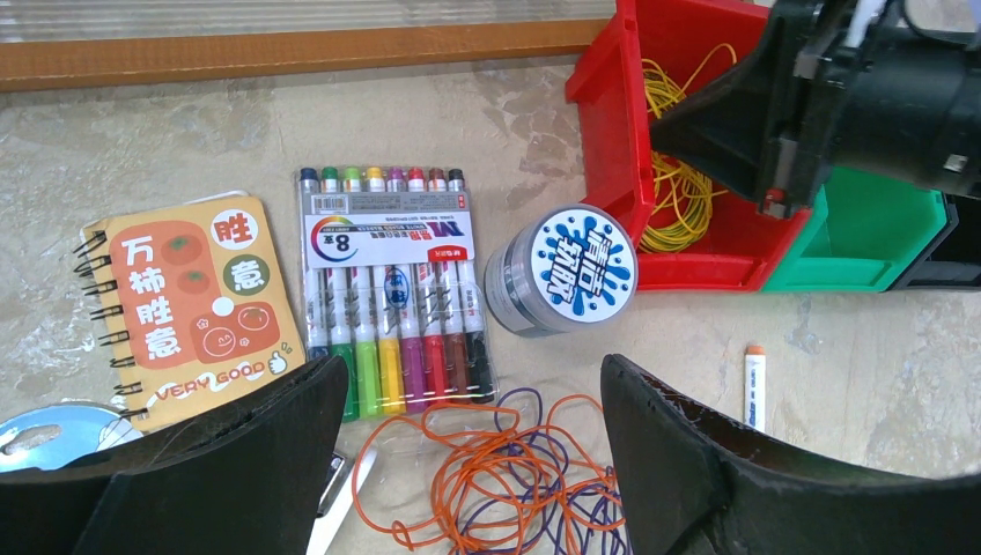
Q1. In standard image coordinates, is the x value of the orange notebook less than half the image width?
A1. yes

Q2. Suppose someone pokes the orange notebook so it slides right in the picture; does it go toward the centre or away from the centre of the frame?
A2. toward the centre

